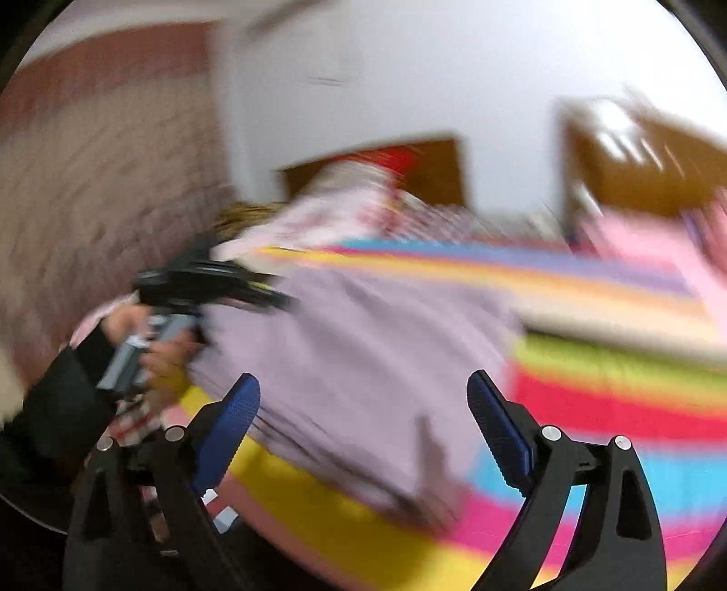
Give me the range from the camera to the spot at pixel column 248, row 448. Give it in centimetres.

21.3

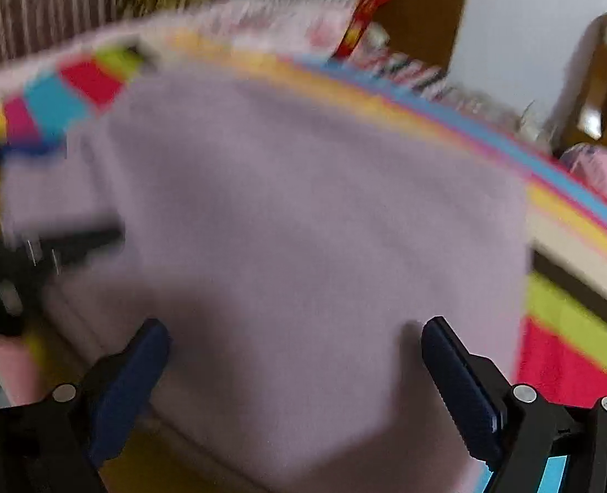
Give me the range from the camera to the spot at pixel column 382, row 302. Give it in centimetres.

14.6

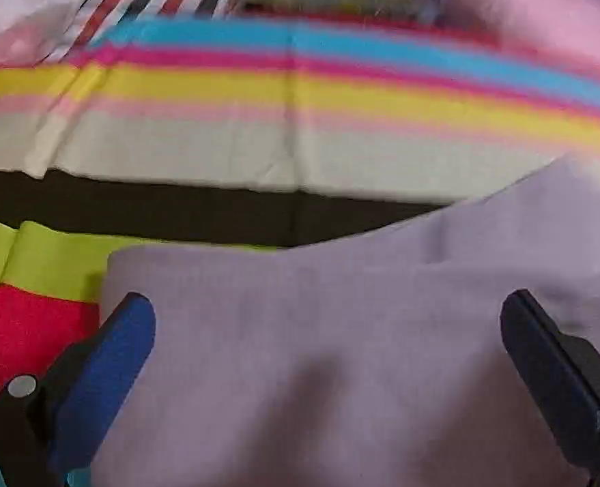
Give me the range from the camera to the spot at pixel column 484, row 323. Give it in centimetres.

18.6

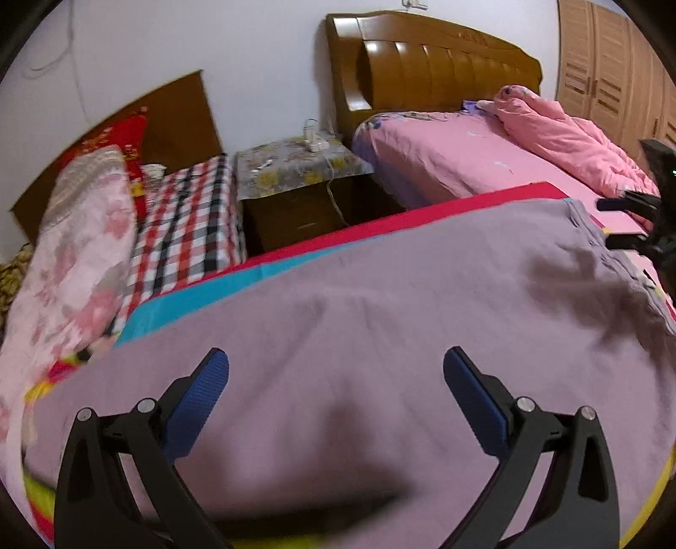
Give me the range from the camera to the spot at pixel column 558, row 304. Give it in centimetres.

20.4

